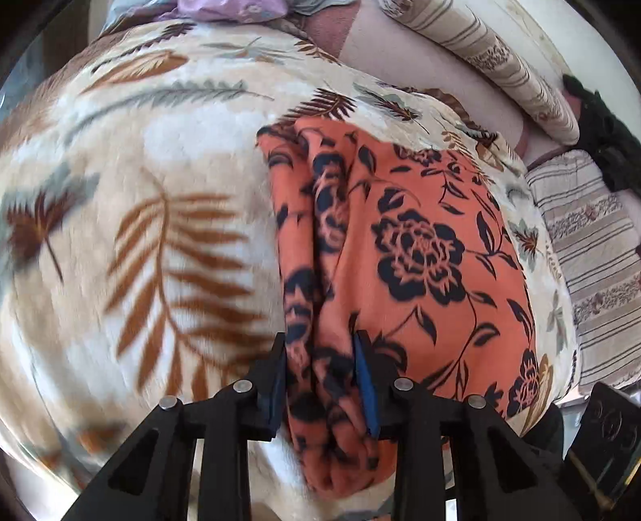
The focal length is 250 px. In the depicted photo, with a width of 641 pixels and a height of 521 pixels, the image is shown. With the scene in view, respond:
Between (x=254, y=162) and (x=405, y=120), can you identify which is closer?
(x=254, y=162)

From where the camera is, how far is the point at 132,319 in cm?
10.2

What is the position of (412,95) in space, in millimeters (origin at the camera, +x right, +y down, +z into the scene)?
(215, -392, 461)

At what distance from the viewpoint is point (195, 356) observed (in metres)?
0.104

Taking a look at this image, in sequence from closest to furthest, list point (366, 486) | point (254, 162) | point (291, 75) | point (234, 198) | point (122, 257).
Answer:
point (366, 486) → point (122, 257) → point (234, 198) → point (254, 162) → point (291, 75)

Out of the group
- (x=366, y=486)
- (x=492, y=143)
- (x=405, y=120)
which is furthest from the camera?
(x=492, y=143)

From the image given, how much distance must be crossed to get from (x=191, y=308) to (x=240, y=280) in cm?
3.7

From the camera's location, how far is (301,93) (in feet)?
0.887

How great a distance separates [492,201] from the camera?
20.4cm

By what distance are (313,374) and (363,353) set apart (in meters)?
0.026

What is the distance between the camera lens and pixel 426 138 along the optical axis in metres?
0.358

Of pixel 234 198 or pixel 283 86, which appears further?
pixel 283 86

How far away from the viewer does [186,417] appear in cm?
5.8

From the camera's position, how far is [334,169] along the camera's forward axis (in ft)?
0.496

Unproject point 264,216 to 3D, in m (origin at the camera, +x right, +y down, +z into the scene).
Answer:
(-0.039, -0.032, 0.172)

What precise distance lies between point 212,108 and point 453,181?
0.818 feet

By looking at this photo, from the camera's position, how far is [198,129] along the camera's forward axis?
0.185 meters

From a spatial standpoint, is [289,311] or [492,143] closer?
[289,311]

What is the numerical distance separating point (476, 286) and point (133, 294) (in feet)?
0.709

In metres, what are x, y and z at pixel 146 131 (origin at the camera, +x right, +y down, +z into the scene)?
(-0.158, -0.121, 0.163)

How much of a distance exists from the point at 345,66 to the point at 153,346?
1.839 ft

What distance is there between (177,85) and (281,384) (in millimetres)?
325

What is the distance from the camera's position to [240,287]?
5.53 inches
